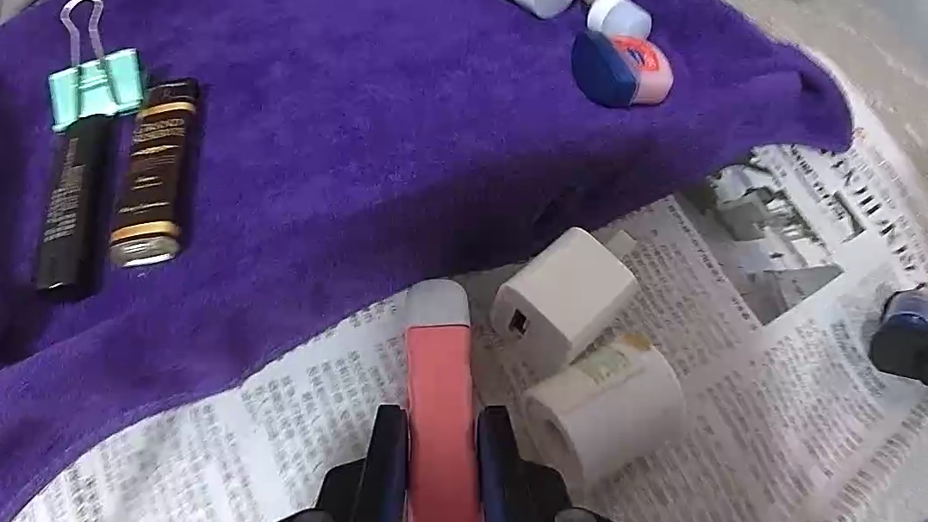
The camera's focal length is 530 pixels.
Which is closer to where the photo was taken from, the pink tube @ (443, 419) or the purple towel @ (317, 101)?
the pink tube
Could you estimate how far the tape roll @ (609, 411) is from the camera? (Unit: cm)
approx. 11.3 cm
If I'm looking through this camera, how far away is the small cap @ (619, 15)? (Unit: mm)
approx. 198 mm
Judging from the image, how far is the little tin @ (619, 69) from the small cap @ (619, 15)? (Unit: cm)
approx. 4.2 cm
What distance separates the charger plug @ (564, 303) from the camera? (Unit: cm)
approx. 12.6 cm
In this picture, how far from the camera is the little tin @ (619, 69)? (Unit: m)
approx. 0.179 m
